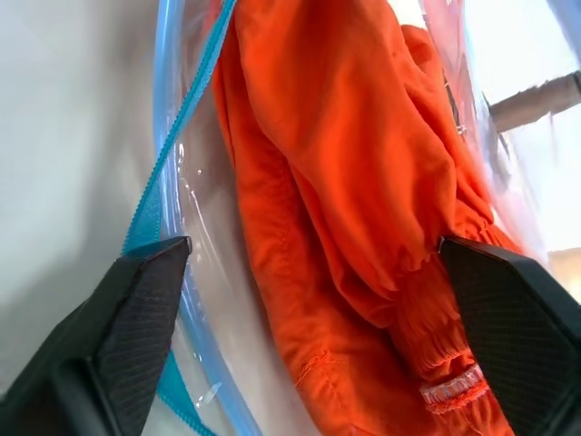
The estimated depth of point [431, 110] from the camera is 11.0cm.
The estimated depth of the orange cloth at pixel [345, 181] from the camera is 10.2cm.
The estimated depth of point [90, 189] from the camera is 10.8cm.
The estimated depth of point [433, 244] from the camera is 10.1cm.
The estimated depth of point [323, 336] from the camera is 11.1cm.
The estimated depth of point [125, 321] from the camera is 6.3cm.
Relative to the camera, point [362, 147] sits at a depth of 10.1cm.
